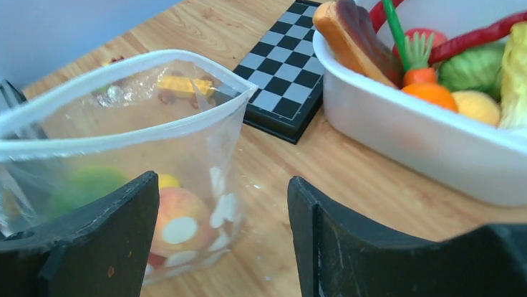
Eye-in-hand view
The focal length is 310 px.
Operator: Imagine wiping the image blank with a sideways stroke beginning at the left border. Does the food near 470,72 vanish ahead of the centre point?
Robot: no
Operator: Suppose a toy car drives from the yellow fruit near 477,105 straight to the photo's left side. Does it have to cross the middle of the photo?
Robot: yes
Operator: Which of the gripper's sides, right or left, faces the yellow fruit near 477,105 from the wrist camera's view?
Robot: right
